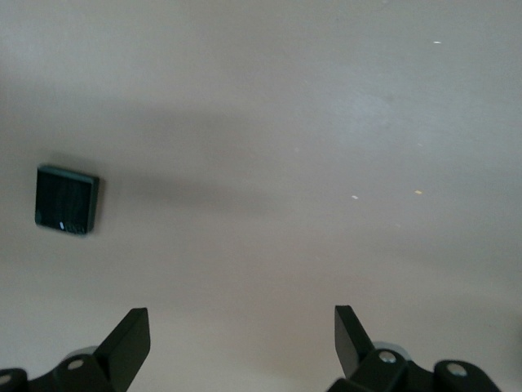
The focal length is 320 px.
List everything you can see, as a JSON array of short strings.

["dark glossy square object", "pale grey surface", "small light specks", "black gripper fingers"]

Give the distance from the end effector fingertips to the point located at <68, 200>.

0.340 m.

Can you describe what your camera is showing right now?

A small, dark, glossy square object lies on a plain pale grey surface with a few tiny specks, and my two black gripper fingers show at the bottom edge.

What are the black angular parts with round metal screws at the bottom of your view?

They are the fingers of my gripper.

